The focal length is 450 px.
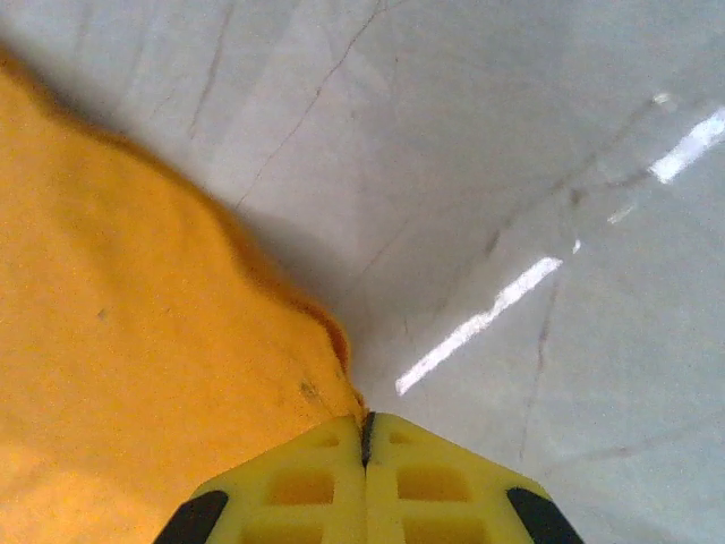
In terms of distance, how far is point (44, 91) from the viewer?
0.095 m

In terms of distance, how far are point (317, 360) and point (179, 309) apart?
0.129 feet

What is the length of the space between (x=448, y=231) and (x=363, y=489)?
0.169 ft

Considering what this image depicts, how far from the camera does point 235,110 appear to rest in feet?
0.289

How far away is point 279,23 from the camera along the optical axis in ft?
0.257

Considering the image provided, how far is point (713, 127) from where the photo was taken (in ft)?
0.237

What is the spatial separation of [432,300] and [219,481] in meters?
0.057

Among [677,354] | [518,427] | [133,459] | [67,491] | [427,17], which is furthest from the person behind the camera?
[67,491]

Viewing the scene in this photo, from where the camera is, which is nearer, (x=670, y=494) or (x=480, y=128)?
(x=480, y=128)

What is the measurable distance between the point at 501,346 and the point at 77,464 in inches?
6.51

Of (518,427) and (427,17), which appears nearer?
(427,17)

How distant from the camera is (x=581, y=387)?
0.341 ft

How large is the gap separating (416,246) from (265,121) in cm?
4.0

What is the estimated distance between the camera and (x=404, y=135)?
0.083 metres

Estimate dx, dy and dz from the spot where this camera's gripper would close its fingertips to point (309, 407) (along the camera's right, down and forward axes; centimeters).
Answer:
(-1.5, 0.2, 3.1)

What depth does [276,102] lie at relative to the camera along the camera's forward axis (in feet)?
0.280

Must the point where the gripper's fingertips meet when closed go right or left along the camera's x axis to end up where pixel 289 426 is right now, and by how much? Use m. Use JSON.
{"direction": "left", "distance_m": 0.021}

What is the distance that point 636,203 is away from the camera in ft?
0.264

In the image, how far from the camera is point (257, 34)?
3.15 inches

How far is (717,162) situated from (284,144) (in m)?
0.077

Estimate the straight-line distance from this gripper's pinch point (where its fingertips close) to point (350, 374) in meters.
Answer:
0.026

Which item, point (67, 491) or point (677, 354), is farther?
point (67, 491)

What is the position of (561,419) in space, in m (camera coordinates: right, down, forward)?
(0.051, 0.037, 0.110)

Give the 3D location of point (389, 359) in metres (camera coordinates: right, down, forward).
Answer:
(0.008, 0.022, 0.112)

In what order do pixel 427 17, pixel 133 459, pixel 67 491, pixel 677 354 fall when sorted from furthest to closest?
pixel 67 491 → pixel 133 459 → pixel 677 354 → pixel 427 17

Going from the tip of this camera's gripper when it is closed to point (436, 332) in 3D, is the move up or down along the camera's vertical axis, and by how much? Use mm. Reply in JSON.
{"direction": "up", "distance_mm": 21}

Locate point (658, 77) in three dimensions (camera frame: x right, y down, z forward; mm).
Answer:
(48, -31, 70)
